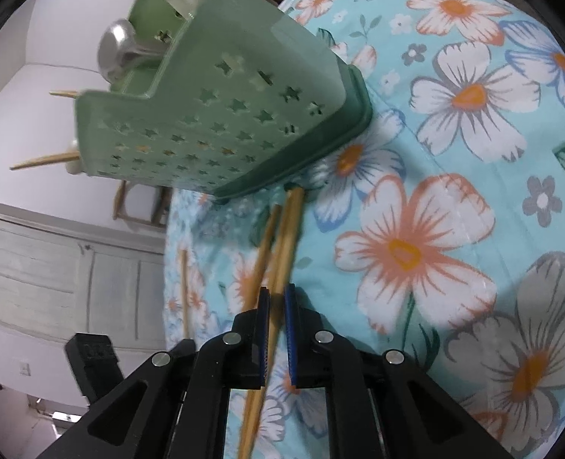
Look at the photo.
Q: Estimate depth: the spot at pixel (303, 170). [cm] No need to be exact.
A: 14 cm
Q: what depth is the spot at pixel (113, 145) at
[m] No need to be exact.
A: 0.10 m
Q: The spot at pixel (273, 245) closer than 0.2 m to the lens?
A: yes
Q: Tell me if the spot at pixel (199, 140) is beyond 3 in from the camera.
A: yes
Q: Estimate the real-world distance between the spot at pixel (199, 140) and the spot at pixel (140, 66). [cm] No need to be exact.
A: 6 cm
